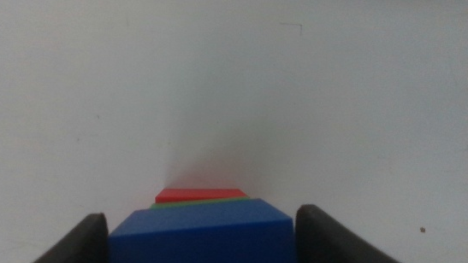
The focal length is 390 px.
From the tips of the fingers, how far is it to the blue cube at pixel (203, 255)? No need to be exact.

1 cm.

